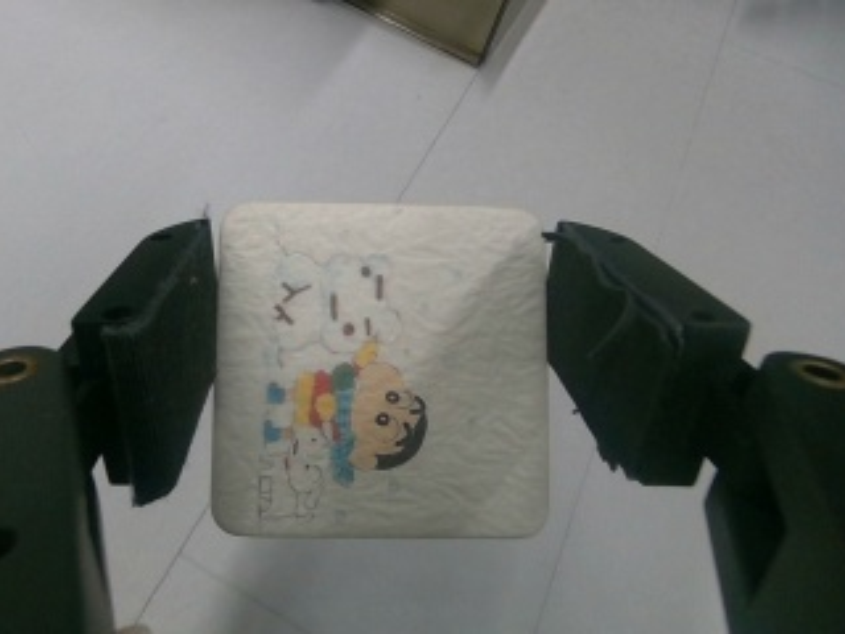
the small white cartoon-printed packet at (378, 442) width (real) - 5.1 cm
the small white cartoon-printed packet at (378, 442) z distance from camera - 8.8 cm
